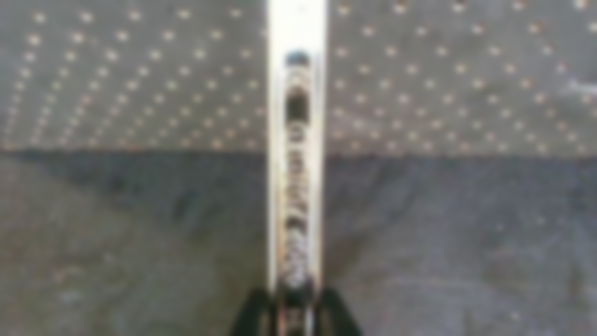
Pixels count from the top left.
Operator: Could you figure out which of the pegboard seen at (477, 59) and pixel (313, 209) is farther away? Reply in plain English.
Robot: Ranking the pegboard seen at (477, 59) and pixel (313, 209) by depth, the farther comes out as the pegboard seen at (477, 59).
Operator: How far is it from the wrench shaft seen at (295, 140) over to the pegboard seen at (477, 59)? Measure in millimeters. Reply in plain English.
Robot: A string stretched from the wrench shaft seen at (295, 140) to the pegboard seen at (477, 59) would measure 161 millimeters.
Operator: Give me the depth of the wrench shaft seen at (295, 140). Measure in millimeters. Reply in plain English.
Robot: Judging by eye, the wrench shaft seen at (295, 140) is 81 millimeters from the camera.
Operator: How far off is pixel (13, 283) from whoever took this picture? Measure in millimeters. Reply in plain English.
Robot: The camera sees pixel (13, 283) at a depth of 264 millimeters.
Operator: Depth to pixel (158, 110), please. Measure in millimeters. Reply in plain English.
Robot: Measured from the camera, pixel (158, 110) is 254 millimeters away.
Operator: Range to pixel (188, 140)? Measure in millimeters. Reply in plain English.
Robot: The range from the camera to pixel (188, 140) is 287 millimeters.
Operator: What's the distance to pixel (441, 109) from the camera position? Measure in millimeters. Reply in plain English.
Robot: Pixel (441, 109) lies at roughly 237 millimeters from the camera.
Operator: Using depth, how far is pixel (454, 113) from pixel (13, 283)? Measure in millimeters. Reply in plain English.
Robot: The actual distance between pixel (454, 113) and pixel (13, 283) is close to 332 millimeters.
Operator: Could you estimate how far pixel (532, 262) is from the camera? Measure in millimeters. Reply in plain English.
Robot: Pixel (532, 262) is at a depth of 247 millimeters.
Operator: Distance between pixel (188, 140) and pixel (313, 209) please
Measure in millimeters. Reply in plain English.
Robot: The straight-line distance between pixel (188, 140) and pixel (313, 209) is 224 millimeters.
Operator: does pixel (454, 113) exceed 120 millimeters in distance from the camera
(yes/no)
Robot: Yes
